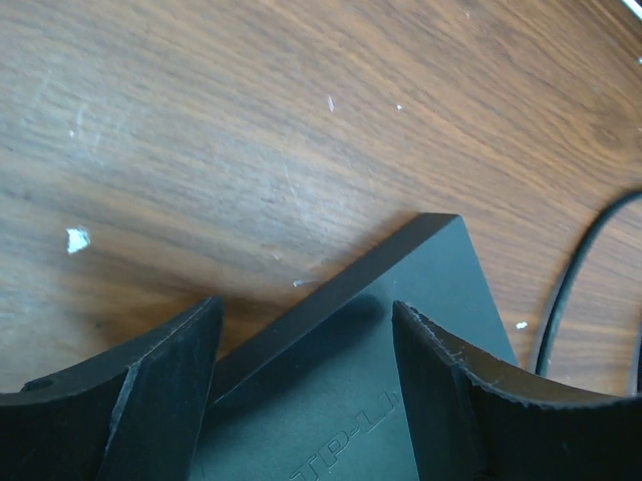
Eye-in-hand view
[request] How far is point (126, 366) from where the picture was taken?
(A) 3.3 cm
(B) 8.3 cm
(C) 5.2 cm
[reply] (B) 8.3 cm
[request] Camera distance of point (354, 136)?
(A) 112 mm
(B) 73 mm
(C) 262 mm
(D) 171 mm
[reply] (D) 171 mm
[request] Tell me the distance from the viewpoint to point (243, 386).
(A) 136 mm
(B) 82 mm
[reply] (A) 136 mm
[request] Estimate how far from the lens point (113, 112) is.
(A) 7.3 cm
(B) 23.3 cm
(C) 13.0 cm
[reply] (C) 13.0 cm
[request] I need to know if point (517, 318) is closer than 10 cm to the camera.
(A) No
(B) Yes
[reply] (A) No
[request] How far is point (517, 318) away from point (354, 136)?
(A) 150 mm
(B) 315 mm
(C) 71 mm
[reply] (A) 150 mm
